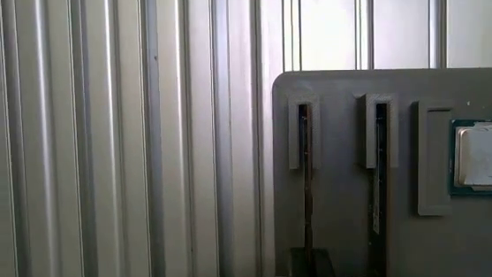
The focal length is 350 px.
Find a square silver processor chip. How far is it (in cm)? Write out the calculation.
Position in the image: (488, 161)
Endpoints: (486, 190), (488, 122)
Span in the image = √((488 − 486)² + (190 − 122)²) = 68 px
Actual span ≈ 3.3 cm
Depth = focal length × actual span ÷ span in the image = 350 × 3.3 ÷ 68 = 17.0 cm
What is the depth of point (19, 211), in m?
0.199
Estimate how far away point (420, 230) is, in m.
0.184
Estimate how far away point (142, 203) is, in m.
0.196
